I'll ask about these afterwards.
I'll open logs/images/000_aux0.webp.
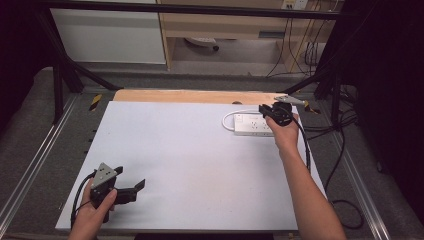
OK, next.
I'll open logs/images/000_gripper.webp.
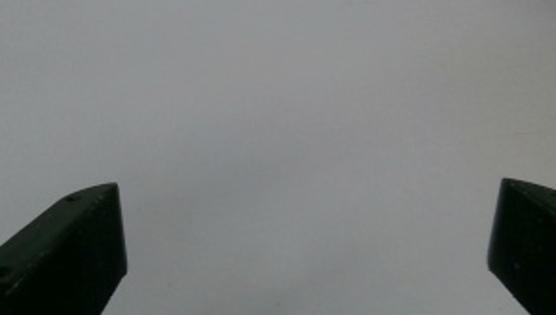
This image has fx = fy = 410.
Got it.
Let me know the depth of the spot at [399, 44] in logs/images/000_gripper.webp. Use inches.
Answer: 11.5
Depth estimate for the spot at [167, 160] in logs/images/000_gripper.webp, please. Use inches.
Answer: 7.8
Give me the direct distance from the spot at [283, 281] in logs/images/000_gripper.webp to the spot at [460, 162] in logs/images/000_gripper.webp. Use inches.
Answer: 4.6
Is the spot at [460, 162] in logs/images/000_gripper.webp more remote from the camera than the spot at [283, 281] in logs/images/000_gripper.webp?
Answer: Yes.
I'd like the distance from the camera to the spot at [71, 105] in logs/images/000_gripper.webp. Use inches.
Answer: 8.6
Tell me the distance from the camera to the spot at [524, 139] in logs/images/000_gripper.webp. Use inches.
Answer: 9.2
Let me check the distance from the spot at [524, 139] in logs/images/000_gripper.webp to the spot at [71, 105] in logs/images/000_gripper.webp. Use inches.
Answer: 9.8
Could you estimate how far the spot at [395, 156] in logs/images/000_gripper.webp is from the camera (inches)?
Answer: 8.4
